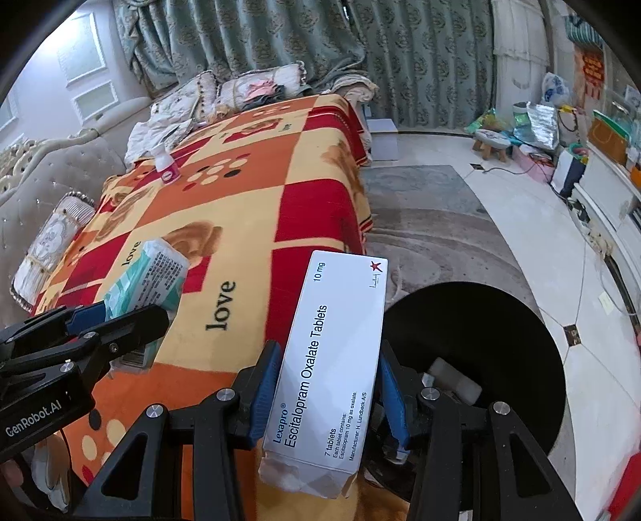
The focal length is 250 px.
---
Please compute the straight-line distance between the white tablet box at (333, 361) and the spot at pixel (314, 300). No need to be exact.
About 3 cm.
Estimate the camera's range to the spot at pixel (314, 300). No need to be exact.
About 12 cm.
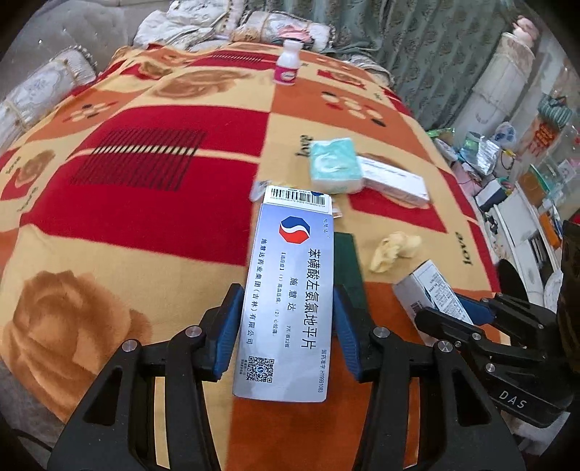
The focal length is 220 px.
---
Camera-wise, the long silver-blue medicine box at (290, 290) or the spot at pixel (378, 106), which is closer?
The long silver-blue medicine box at (290, 290).
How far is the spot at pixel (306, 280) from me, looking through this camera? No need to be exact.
About 11 cm.
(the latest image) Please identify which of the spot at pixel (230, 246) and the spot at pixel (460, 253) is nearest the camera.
The spot at pixel (230, 246).
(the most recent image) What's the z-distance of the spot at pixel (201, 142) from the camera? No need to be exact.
About 24 cm.
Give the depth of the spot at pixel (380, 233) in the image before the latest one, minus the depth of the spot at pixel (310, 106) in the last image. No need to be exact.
57 cm.
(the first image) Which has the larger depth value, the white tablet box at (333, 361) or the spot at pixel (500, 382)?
The spot at pixel (500, 382).
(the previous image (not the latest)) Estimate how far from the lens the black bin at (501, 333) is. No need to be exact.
About 21 cm.
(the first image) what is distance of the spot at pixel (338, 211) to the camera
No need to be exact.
About 28 cm.
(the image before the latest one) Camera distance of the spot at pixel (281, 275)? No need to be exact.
About 23 cm.
